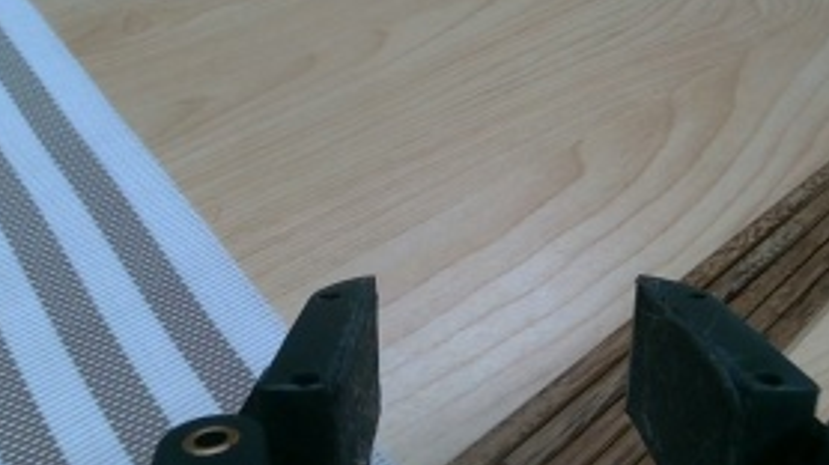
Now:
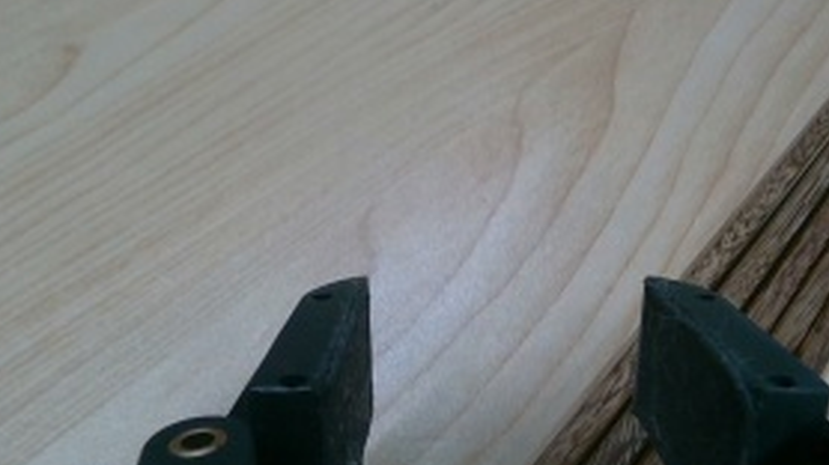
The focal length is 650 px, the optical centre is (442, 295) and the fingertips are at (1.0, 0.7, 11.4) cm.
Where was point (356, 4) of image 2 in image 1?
[560, 26]
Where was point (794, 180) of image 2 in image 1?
out of view
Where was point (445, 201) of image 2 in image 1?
[607, 169]
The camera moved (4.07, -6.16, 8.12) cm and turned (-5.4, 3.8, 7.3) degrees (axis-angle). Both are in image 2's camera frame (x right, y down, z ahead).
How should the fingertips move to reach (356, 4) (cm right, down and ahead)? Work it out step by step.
Match in image 1: (560, 26)
Lens distortion: small
Without the rotation = (560, 26) rotated by (5.4, -3.8, -7.3) degrees = (480, -57)
Disparity in x = 480 - 356 = 124 px
Pixels from centre = 480 - 442 = 38 px
Depth = (focal length * move right - pixels from centre * move ahead) / disparity = (650 * 4.07 - 38 * 8.12) / 124 = (2645.5 - 308.56) / 124 = 2336.94 / 124 = 18.8 cm
Right of the camera = (x - centre x) * depth / focal length = (356 - 442) * 18.8 / 650 = -2.5 cm
Down from the camera = (y - centre y) * depth / focal length = (4 - 295) * 18.8 / 650 = -8.4 cm
Offset = (right, down, depth) - fingertips = (-2.5, -8.4, 18.8) - (1.0, 0.7, 11.4) = (-3.5, -9.1, 7.4) cm
Would closing now pinch that exact spot? no
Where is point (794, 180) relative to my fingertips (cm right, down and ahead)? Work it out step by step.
Match in image 1: out of view, so can't triangulate
Depth by eye ≈ 15.6 cm
Right of the camera = (x - centre x) * depth / focal length = (794 - 442) * 15.6 / 650 = 8.4 cm
Down from the camera = (y - centre y) * depth / focal length = (180 - 295) * 15.6 / 650 = -2.8 cm
Offset = (right, down, depth) - fingertips = (8.4, -2.8, 15.6) - (1.0, 0.7, 11.4) = (7.4, -3.5, 4.2) cm
Would closing now pinch that exact spot? no
